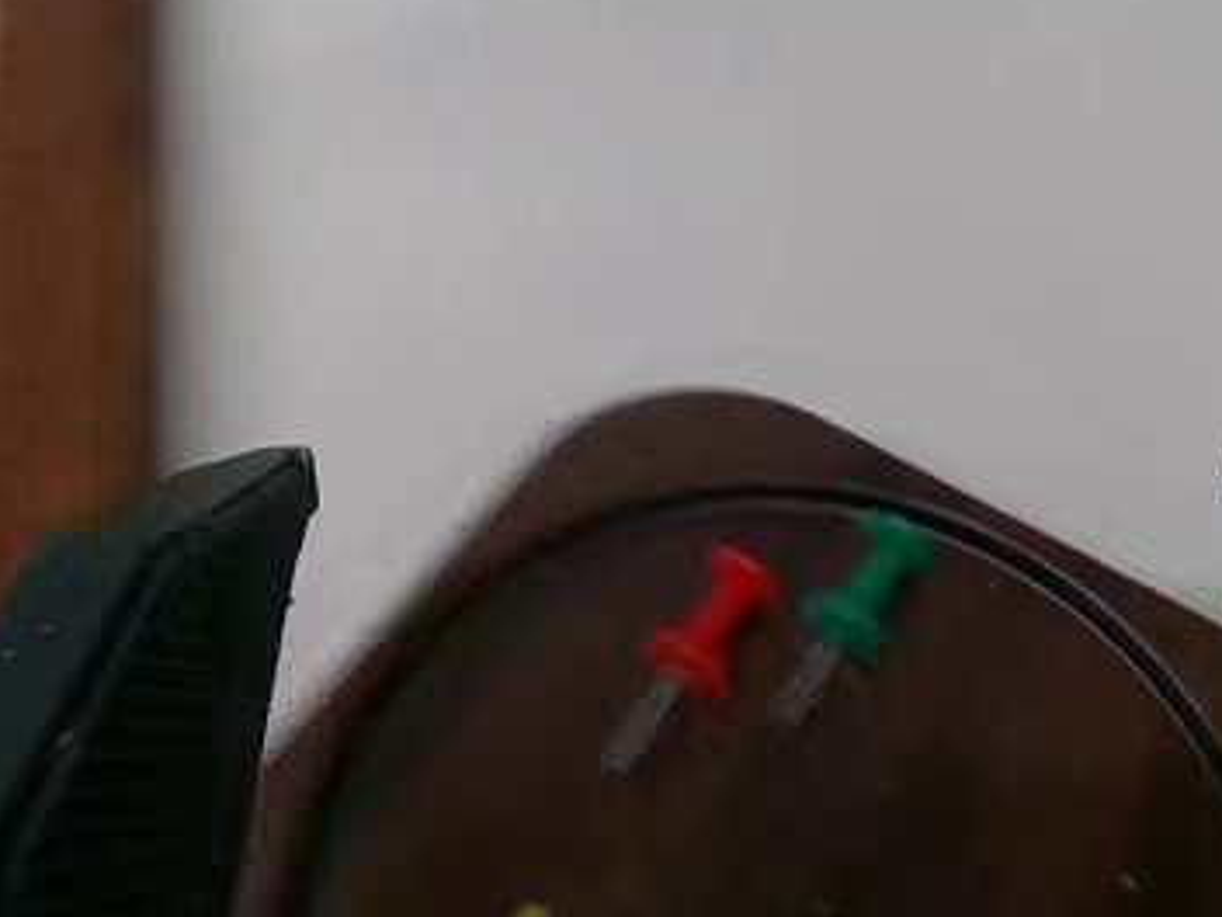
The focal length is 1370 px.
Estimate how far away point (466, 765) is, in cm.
13.0
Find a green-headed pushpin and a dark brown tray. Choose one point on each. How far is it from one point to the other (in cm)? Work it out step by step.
Green-headed pushpin: at (845, 616), depth ~ 13.4 cm
Dark brown tray: at (998, 818), depth ~ 12.4 cm
Offset across the image ~ 2.1 cm
Depth offset = 13.4 - 12.4 = 1.0 cm
Distance = sqrt(offset across the image**2 + depth offset**2) = sqrt(2.1**2 + 1.0**2) = 2.3 cm
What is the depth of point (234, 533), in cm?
8.4
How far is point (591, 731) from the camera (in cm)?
13.1
